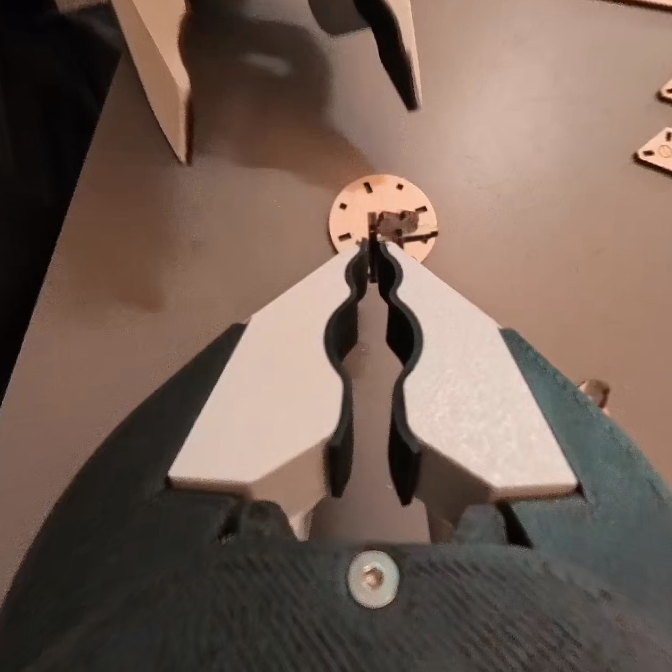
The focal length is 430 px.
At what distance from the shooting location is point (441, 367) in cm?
8.4

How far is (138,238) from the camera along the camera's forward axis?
0.207 metres

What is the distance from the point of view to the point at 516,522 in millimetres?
61

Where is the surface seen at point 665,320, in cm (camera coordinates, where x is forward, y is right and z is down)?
(19.9, 16.4, -0.9)

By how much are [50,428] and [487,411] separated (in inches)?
7.49

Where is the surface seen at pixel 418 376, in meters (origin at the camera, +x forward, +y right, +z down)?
(0.083, 0.016, 0.007)

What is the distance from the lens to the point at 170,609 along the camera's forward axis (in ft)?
0.175

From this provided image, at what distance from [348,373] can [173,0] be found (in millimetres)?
152

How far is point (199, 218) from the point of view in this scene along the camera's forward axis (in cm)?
20.8

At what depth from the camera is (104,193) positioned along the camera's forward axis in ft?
0.689

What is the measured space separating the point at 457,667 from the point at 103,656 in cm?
3.6

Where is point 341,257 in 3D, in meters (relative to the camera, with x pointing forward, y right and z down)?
(0.119, 0.002, -0.023)

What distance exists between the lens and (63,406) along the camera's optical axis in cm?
19.9

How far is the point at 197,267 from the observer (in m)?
0.205

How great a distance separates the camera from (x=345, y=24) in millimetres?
186
